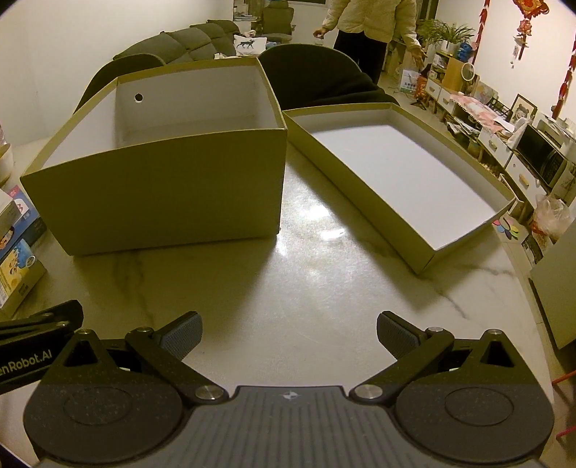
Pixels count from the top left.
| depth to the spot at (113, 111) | 0.342 metres. |
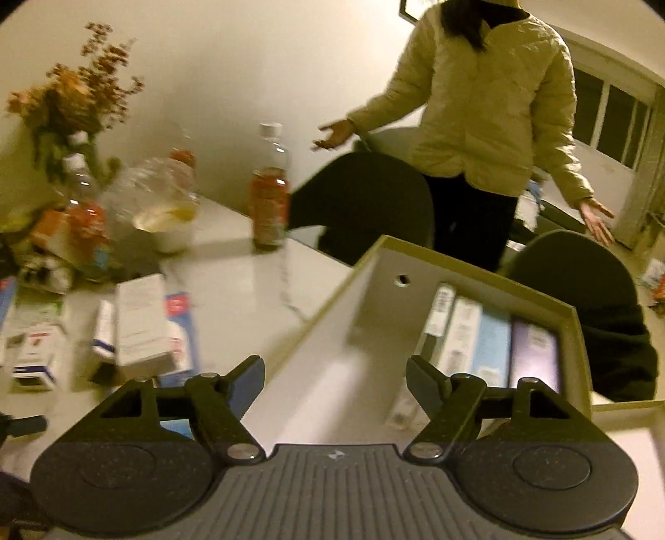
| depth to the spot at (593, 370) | 0.470 metres. |
